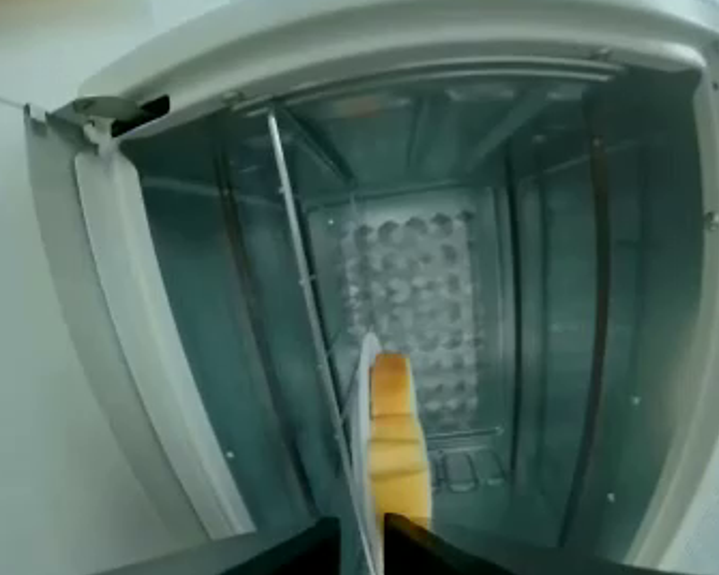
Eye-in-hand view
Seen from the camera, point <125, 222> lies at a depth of 9.9 cm.
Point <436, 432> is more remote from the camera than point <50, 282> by 26.2 cm.
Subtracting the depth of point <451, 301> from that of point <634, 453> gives -21.2 cm.
